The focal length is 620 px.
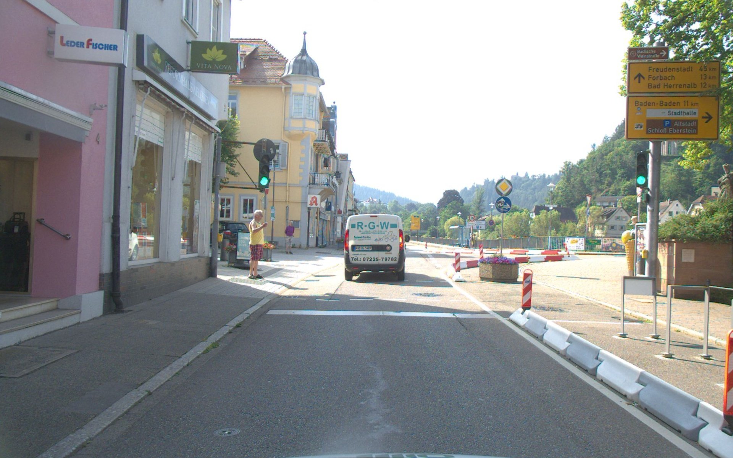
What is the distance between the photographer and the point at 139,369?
617 centimetres

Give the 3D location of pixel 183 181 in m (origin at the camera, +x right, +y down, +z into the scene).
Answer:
(-4.01, -0.88, 13.07)

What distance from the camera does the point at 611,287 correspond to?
16296 mm

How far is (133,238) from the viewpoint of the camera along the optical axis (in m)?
11.7

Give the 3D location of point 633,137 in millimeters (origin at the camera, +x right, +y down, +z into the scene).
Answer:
(6628, -2122, 15629)

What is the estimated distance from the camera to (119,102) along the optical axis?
9.46 m

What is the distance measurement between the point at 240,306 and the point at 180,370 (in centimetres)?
481

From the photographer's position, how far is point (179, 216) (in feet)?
42.6

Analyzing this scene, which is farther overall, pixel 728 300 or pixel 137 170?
pixel 728 300

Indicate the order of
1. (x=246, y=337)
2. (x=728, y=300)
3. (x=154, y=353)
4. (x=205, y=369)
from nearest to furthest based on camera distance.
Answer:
(x=205, y=369), (x=154, y=353), (x=246, y=337), (x=728, y=300)

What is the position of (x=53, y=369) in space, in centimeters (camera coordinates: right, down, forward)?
(-311, 133, 600)

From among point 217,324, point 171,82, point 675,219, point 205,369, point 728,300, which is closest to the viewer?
point 205,369

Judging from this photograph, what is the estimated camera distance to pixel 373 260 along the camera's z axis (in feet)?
56.6

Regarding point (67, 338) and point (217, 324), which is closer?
point (67, 338)

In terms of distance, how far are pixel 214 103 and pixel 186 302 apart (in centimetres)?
558

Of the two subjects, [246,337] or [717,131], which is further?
[717,131]

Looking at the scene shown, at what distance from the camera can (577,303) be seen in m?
13.0

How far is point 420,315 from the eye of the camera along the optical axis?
1044 centimetres

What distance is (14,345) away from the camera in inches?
268

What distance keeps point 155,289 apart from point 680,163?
48.5 ft

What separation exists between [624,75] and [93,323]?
13.6 metres

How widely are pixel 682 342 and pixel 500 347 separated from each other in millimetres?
2909

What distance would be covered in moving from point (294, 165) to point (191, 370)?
35.5 metres
